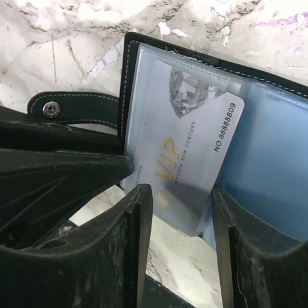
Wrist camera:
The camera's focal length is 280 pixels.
Question: Along the viewing direction, how far away is the silver VIP credit card at (187, 135), in centimetres? Reply in plain English.
Answer: Maybe 14.1 centimeters.

Question: Compare the depth of the spot at (222, 124) and the spot at (73, 196). Which is farther? Reply in plain English.
Answer: It's the spot at (73, 196).

Question: Camera-wise, the spot at (75, 226) or the spot at (25, 188), which is closer? Reply in plain English.
Answer: The spot at (25, 188) is the nearer one.

